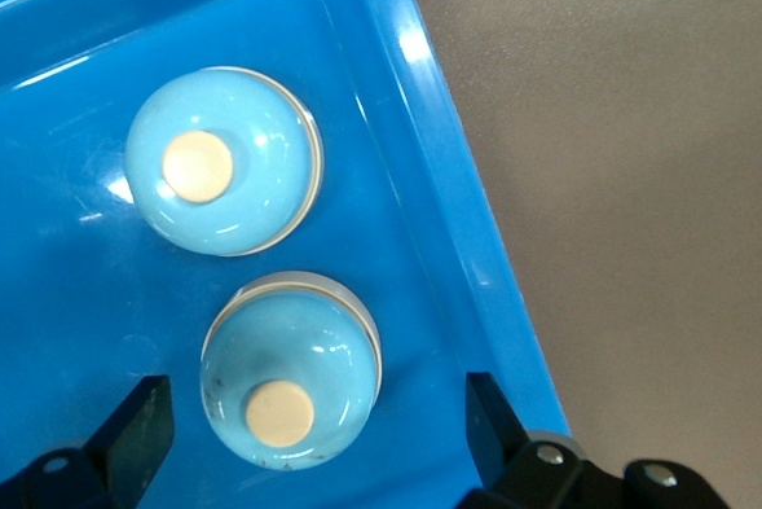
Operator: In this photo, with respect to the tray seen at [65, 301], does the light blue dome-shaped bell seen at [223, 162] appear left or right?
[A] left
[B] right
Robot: B
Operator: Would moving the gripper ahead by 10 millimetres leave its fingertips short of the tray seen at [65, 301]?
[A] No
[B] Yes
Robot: B
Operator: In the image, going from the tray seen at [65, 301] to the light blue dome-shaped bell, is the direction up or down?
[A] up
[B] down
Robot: A
